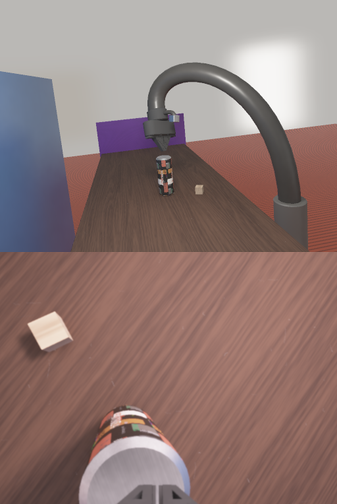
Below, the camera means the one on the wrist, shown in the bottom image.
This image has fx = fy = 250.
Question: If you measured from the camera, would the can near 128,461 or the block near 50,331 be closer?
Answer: the can

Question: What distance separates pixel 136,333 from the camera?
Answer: approx. 250 mm

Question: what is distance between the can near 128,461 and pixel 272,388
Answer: approx. 212 mm

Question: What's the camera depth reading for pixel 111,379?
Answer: approx. 246 mm

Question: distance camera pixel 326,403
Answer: approx. 295 mm

